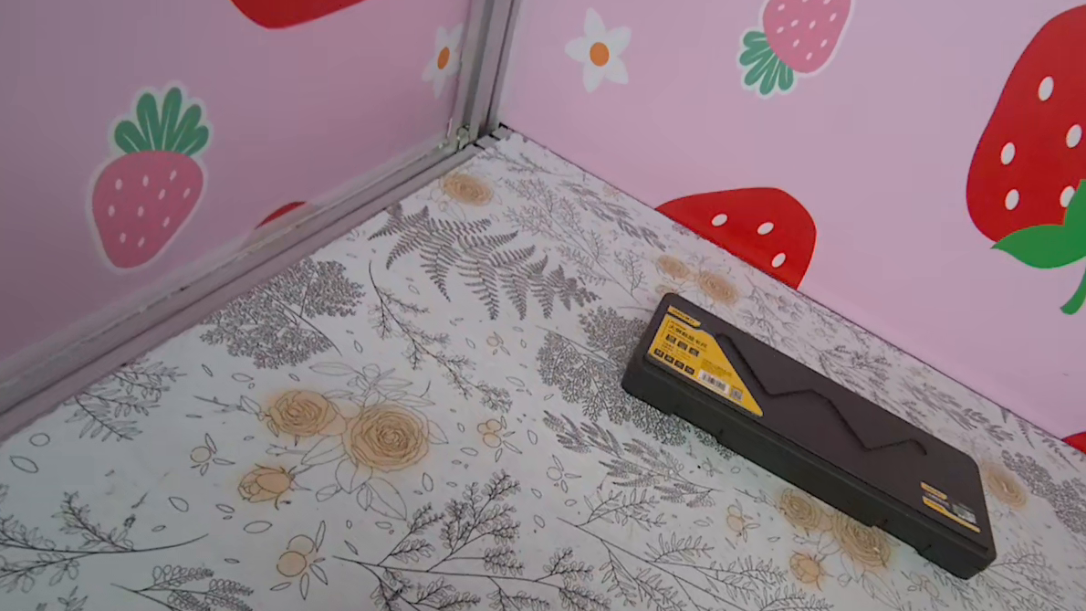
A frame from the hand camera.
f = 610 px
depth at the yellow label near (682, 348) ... 39.6 centimetres
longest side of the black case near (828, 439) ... 24.6 centimetres
